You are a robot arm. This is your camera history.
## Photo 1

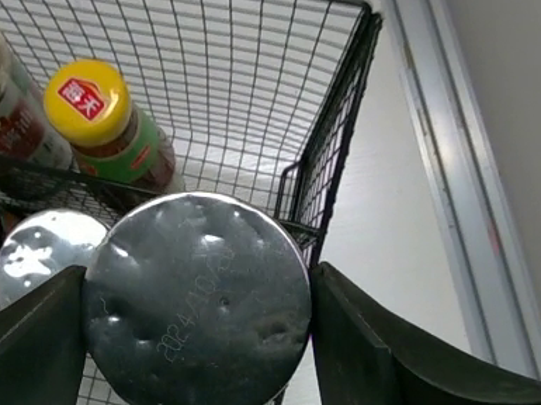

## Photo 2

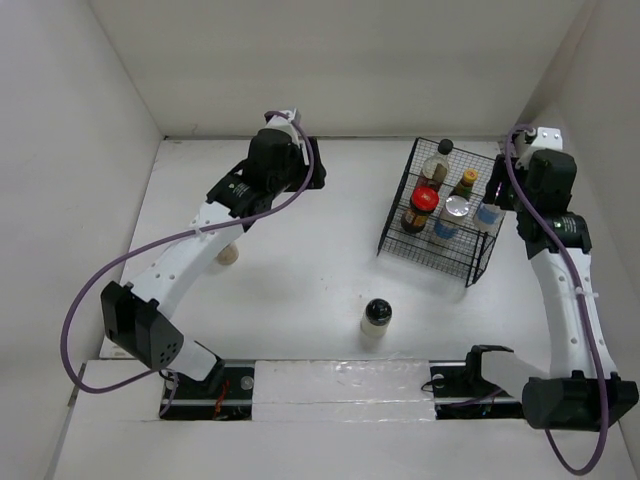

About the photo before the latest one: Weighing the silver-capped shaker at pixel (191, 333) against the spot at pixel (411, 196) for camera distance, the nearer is the silver-capped shaker at pixel (191, 333).
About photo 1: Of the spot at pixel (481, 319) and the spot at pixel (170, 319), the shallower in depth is the spot at pixel (170, 319).
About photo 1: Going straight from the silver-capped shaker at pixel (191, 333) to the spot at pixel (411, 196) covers 35.0 centimeters.
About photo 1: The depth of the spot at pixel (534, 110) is 45.7 centimeters.
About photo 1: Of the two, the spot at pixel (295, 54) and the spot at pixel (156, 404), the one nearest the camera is the spot at pixel (156, 404).
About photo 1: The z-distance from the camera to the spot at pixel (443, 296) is 43.7 centimeters.
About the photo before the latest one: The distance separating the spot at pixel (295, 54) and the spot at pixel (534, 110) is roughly 19.5 centimeters.
